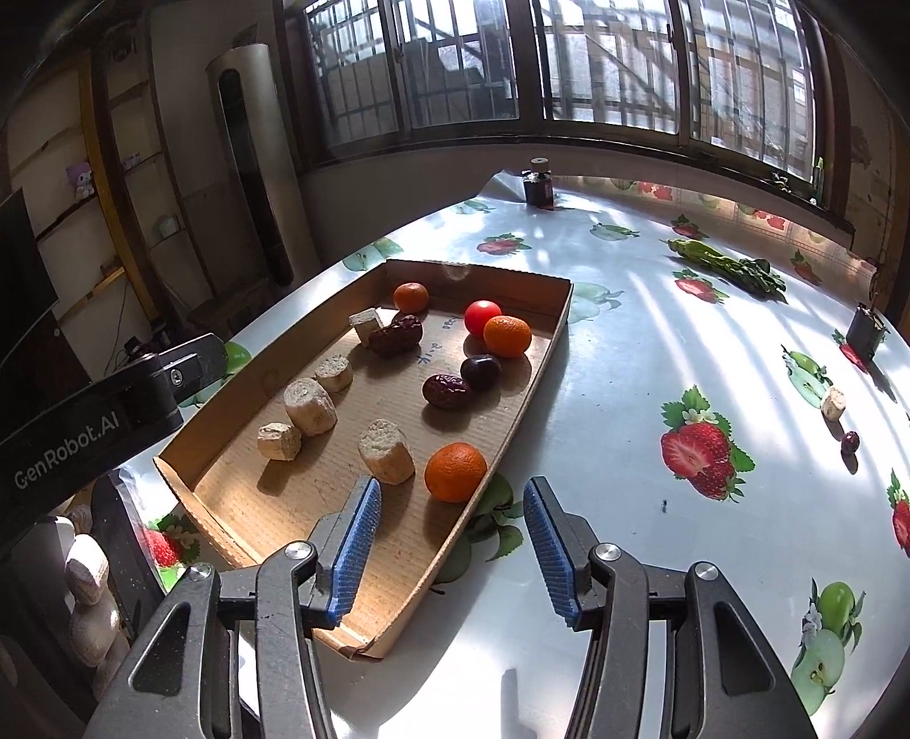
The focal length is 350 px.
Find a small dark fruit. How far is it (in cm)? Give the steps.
Pixel: (482, 370)
Edge pixels: (473, 355), (490, 388)
Apparent size = sqrt((490 - 473)^2 + (388 - 355)^2) = 37 px
Actual size ≈ 2.4 cm
Distance from the camera = focal length * actual size / apparent size = 350 * 2.4 / 37 = 22.7 cm
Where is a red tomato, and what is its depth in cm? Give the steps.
Pixel: (478, 311)
Edge pixels: (468, 330), (492, 302)
Apparent size = sqrt((492 - 468)^2 + (330 - 302)^2) = 37 px
Actual size ≈ 3.0 cm
Distance from the camera = focal length * actual size / apparent size = 350 * 3.0 / 37 = 28.4 cm
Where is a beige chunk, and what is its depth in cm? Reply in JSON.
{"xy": [384, 450], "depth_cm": 17.5}
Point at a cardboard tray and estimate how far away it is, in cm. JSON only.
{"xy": [251, 503], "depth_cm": 18.9}
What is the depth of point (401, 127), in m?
1.308
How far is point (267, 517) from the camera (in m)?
0.181
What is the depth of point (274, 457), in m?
0.201
